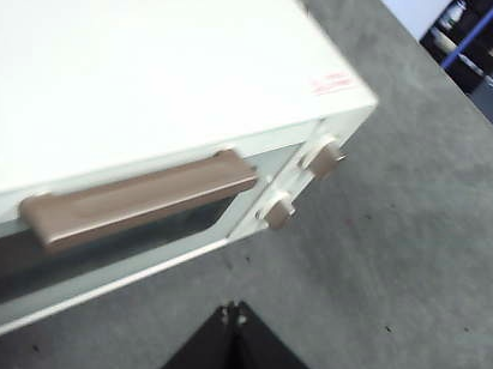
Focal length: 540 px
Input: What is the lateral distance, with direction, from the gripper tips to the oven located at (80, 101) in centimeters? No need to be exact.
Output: Left by 8 centimetres
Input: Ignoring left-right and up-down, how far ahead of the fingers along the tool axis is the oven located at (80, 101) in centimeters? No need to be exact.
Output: 19 centimetres
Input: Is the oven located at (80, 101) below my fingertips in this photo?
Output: No
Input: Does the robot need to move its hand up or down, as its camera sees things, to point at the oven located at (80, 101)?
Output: Up
